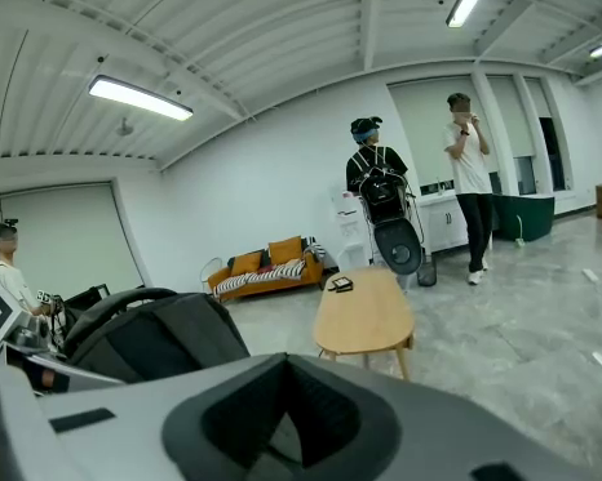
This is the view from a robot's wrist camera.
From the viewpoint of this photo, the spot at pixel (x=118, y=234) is 2180 mm away.
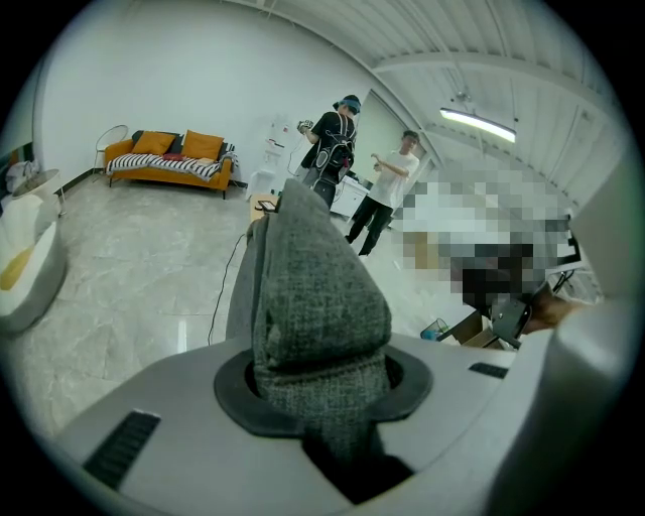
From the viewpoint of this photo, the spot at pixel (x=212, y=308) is 736 mm away.
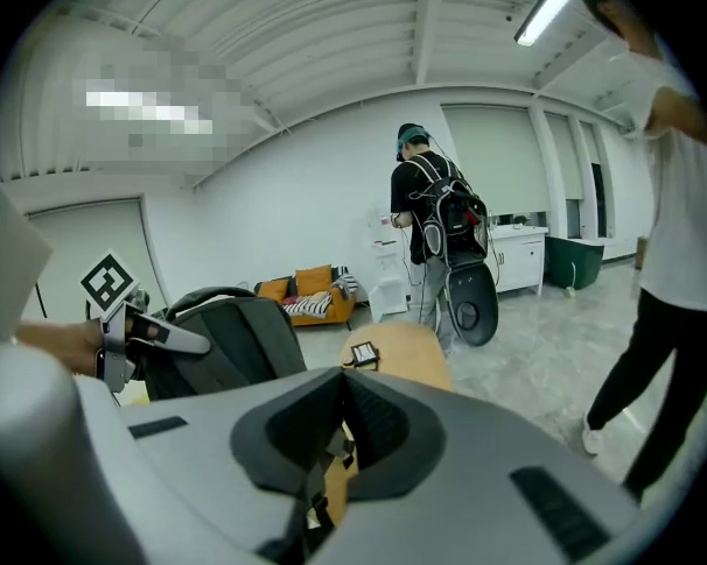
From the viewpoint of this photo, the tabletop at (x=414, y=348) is 742 mm away.
